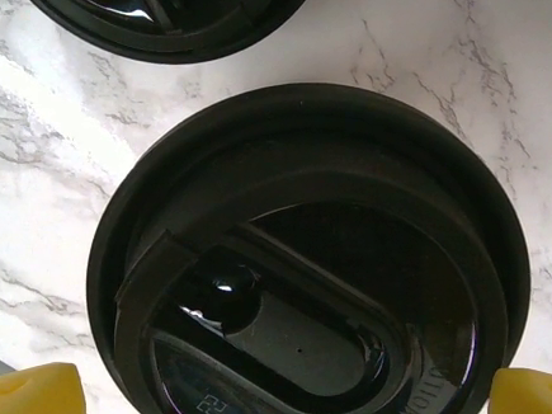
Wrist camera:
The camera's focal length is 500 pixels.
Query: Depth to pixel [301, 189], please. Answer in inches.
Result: Pixel [301, 189] sits about 3.0 in away.
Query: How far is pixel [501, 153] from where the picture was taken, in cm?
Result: It's roughly 19.9 cm from the lens.
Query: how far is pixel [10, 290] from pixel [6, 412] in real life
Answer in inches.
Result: 6.9 in or so.
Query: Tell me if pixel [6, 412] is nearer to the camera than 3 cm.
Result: no
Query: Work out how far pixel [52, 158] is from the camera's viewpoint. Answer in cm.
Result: Around 20.5 cm.
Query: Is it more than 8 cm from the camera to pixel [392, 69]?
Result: yes
